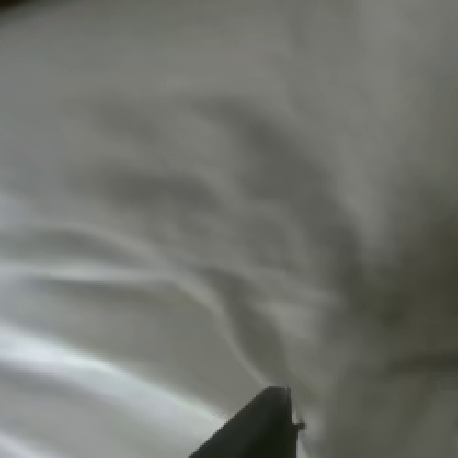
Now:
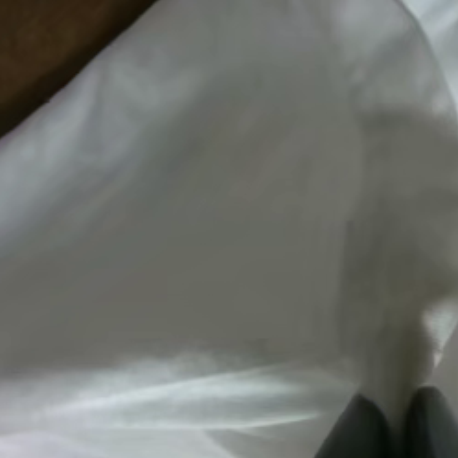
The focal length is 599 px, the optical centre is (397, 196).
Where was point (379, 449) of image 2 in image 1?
on the gripper
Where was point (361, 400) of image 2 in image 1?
on the gripper
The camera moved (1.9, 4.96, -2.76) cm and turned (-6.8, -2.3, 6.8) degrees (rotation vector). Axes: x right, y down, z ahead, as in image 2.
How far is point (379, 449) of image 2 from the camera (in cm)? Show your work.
In image 1: it moves with the camera, so can't triangulate
Depth by eye ~ 7.5 cm
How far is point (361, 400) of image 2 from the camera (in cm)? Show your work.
In image 1: it moves with the camera, so can't triangulate
Depth by eye ~ 8.5 cm
